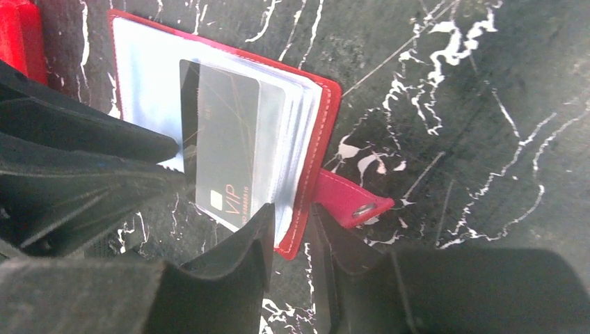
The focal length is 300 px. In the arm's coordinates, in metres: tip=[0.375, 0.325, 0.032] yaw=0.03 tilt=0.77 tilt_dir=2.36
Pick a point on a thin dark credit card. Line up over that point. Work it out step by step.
Thin dark credit card: at (218, 92)
Where the gripper would land: (300, 202)
Gap right in the image: about -0.041 m
Gap up in the image: about 0.054 m
Image right, in the arm's axes = (cos(yaw), sin(yaw)) = (cos(0.03), sin(0.03)) = (1.000, 0.030)
Image up, in the arm's axes = (-sin(yaw), cos(yaw)) = (-0.030, 1.000)
Move = gap right * image right + gap up * image up = -0.041 * (1.000, 0.030) + 0.054 * (-0.030, 1.000) = (-0.043, 0.053) m
Goal = tip + move = (0.375, 0.325) + (-0.043, 0.053) = (0.332, 0.378) m
Length of the move = sqrt((-0.043)^2 + 0.053^2) = 0.068 m
Lined up before the move (within 0.02 m)? 0.068 >= 0.02, so no
